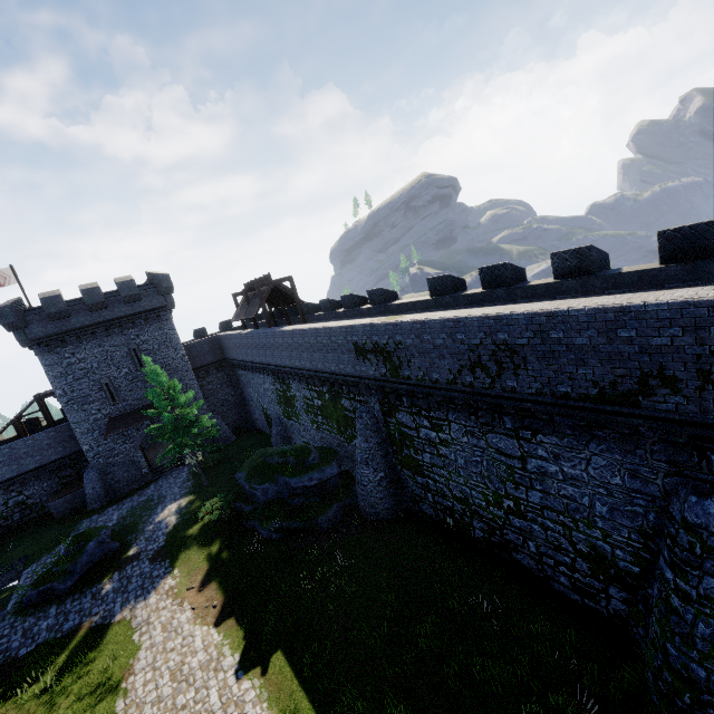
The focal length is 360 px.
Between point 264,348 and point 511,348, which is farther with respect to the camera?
point 264,348

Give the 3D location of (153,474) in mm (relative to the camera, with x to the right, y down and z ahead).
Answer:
(-18393, 10632, 32250)

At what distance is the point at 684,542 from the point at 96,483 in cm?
3635

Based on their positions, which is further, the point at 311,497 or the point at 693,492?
the point at 311,497

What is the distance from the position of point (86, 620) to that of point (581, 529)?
2214 centimetres

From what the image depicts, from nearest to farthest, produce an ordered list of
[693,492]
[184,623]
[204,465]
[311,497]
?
[693,492], [184,623], [311,497], [204,465]

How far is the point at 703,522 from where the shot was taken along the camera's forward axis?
7699 millimetres

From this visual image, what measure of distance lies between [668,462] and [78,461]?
40350 mm

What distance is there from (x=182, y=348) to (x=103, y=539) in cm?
1669

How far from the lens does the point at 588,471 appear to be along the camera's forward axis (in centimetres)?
1019

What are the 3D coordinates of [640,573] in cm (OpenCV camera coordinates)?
(797, 609, 1002)

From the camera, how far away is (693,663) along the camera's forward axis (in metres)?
7.92

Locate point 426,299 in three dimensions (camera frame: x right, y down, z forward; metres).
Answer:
(3.43, -2.83, 17.58)

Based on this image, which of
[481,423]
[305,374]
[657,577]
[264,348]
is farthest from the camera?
[264,348]

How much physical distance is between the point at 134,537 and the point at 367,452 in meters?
17.0

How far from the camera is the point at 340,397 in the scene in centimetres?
2078

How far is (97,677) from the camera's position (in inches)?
539

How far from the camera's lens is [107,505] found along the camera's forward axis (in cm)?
2891

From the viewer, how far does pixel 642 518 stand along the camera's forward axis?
945 centimetres

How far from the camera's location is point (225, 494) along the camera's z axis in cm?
2309

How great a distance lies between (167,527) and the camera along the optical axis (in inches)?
909

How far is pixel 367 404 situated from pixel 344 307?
320 inches

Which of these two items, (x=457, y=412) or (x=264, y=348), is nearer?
(x=457, y=412)
